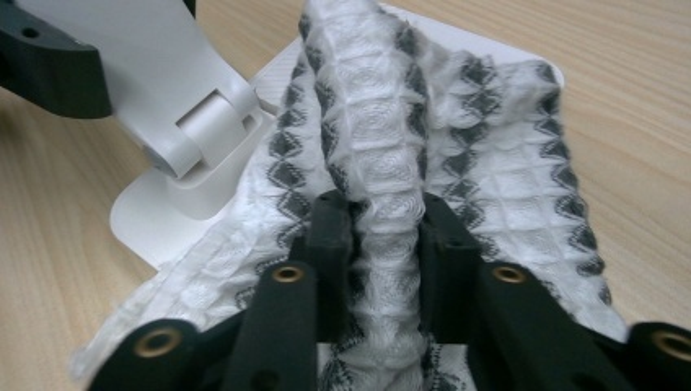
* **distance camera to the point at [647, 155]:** 15 cm
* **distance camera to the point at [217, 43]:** 21 cm
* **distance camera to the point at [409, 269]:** 8 cm
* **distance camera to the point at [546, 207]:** 10 cm
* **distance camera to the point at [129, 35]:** 9 cm
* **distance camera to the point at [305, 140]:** 10 cm
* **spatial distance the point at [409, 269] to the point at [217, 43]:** 19 cm
